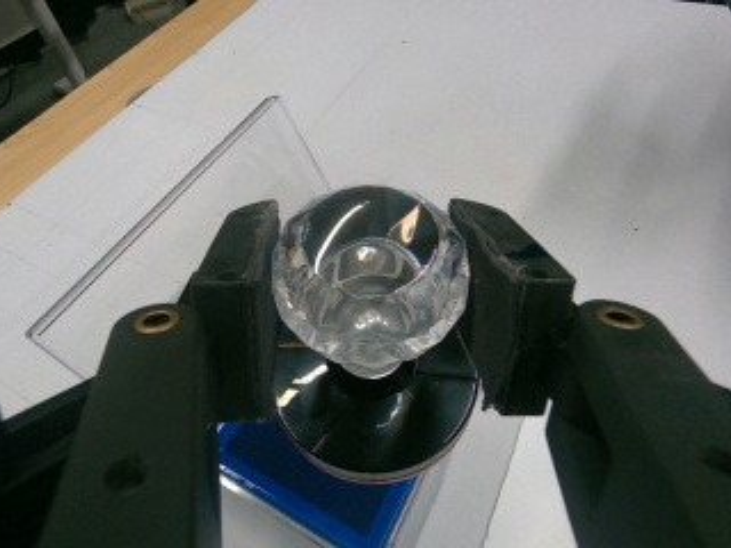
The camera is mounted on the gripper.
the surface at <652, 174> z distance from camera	11.9 in
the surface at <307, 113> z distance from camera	14.1 in
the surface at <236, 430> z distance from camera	8.0 in
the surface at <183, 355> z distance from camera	2.6 in
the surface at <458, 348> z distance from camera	4.8 in
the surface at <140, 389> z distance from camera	2.4 in
